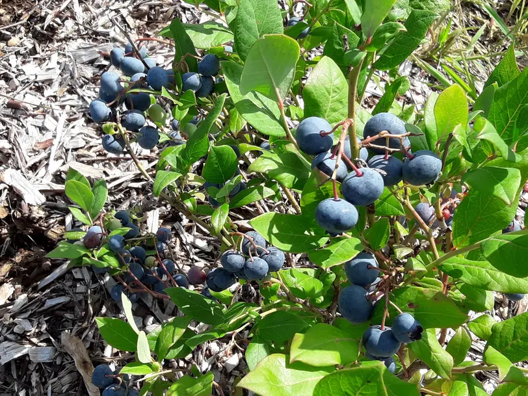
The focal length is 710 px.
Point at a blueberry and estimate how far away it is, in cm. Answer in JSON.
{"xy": [336, 215], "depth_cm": 25.9}
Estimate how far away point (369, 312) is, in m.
0.306
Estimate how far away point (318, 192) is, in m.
0.284
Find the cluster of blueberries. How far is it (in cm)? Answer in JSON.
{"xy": [365, 176], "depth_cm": 25.8}
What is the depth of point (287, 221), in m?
0.294
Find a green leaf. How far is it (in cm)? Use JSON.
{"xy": [423, 307], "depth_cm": 29.8}
